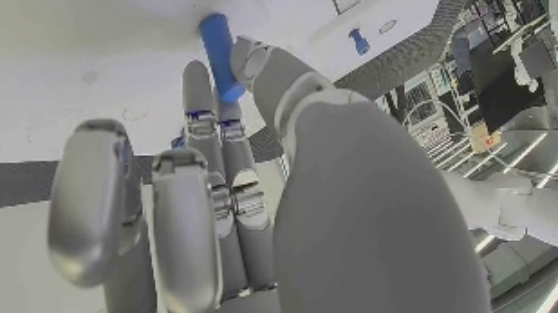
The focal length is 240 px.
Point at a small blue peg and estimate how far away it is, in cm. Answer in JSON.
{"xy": [219, 56], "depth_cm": 12.2}
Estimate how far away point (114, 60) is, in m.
0.126
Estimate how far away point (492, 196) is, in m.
0.376
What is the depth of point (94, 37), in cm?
10.3
